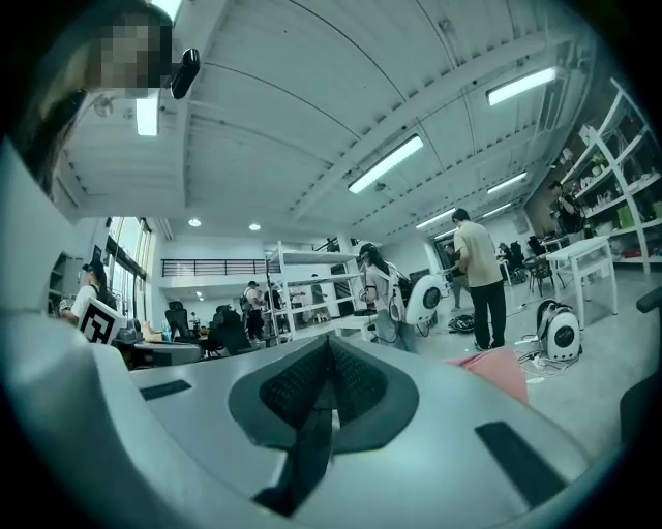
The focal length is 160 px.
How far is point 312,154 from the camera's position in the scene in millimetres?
1765

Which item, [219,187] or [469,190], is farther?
[469,190]

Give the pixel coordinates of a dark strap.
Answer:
[309,444]

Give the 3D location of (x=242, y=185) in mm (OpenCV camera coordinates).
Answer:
(-1312, -1126, 1964)

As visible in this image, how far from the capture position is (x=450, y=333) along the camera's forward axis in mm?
1958

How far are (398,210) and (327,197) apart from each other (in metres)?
1.953

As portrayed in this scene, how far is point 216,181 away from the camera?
5.677ft

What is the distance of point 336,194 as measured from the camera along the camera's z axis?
2.707 metres

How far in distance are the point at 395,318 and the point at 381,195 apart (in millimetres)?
2559

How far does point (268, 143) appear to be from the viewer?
1.452 meters

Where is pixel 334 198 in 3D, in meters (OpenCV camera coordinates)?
(0.044, -1.196, 2.816)

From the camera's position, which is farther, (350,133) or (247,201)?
(247,201)

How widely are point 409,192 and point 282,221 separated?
268.0cm

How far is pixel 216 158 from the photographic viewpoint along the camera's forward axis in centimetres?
140.8

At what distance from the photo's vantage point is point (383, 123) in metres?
1.401

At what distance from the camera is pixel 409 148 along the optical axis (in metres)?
1.458

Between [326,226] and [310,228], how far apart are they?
42.9cm
